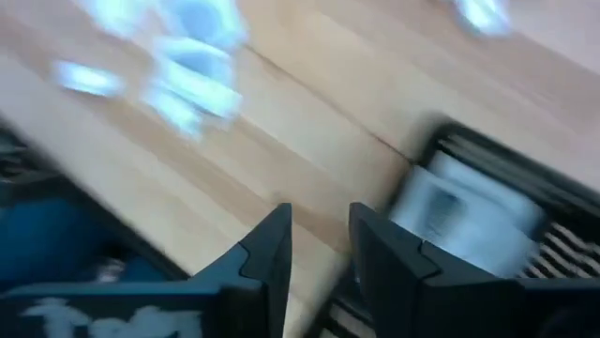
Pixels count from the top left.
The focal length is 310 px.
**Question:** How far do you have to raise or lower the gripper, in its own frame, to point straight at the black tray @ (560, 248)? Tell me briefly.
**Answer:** Move 4.9 cm down.

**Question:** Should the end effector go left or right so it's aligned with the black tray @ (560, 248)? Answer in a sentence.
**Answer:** Relative to the end effector, the black tray @ (560, 248) falls on the right.

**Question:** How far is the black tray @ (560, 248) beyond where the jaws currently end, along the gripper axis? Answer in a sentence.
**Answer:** The along-axis distance from the fingertips to the black tray @ (560, 248) works out to 5.3 cm.

